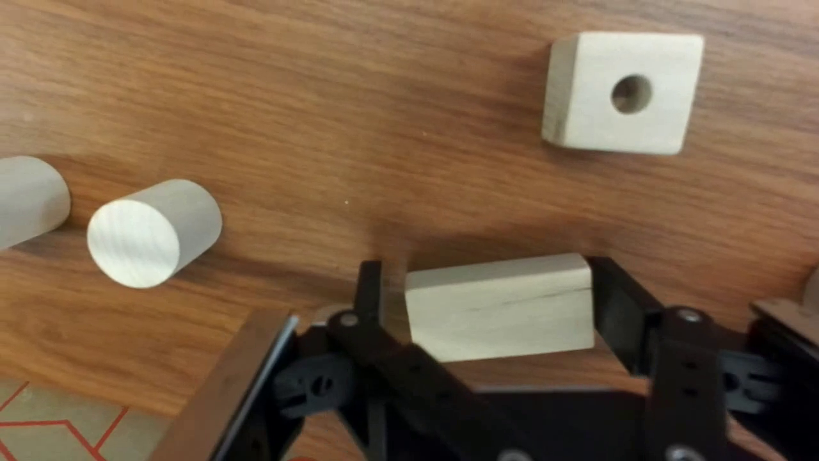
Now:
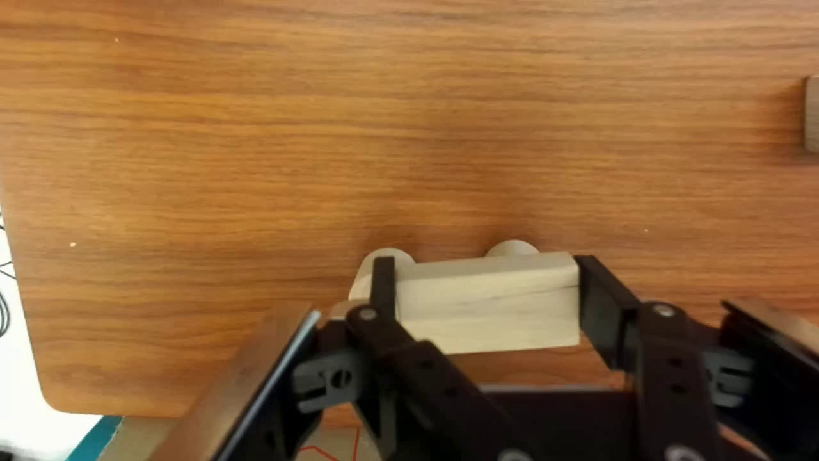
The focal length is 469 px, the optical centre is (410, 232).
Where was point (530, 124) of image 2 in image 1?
[207, 29]
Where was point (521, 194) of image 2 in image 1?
[195, 122]
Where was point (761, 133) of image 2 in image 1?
[492, 106]
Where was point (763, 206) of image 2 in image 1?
[488, 202]
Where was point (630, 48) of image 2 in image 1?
out of view
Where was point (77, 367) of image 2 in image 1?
out of view
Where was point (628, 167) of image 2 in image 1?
[328, 114]
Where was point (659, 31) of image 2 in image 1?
out of view
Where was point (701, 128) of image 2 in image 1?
[420, 83]
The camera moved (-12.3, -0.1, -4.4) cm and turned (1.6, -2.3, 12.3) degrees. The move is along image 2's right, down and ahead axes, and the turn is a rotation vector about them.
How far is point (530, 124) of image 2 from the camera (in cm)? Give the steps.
Match in image 1: (207, 29)
Lens distortion: small
Corrected for the turn = (207, 29) rotated by (-1.6, 2.3, -12.3) degrees = (195, 92)
Parallax in x = 195 − 530 = -335 px
Pixels from centre = 195 − 410 = -215 px
Depth = (focal length × move right − pixels from centre × move ahead) ÷ parallax = (469 × (-12.3) − (-215) × (-4.4)) ÷ (-335) = (-5768.7 − 946) ÷ (-335) = -6714.7 ÷ (-335) = 20.0 cm
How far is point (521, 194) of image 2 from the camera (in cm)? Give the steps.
Match in image 1: (195, 122)
Lens distortion: small
Corrected for the turn = (195, 122) rotated by (-1.6, 2.3, -12.3) degrees = (202, 183)
Parallax in x = 202 − 521 = -319 px
Pixels from centre = 202 − 410 = -208 px
Depth = (focal length × move right − pixels from centre × move ahead) ÷ parallax = (469 × (-12.3) − (-208) × (-4.4)) ÷ (-319) = (-5768.7 − 915.2) ÷ (-319) = -6683.9 ÷ (-319) = 21.0 cm
